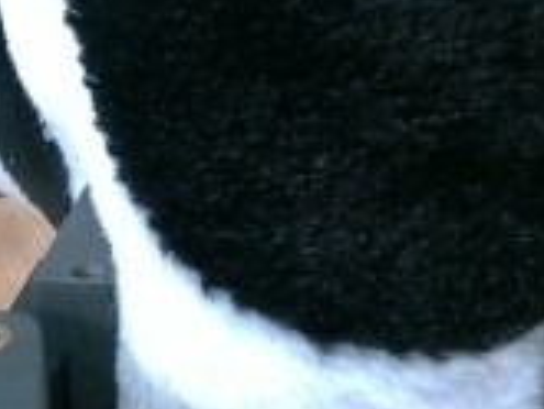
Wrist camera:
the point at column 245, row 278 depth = 7 cm
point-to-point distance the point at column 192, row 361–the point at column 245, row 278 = 1 cm
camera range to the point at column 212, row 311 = 7 cm
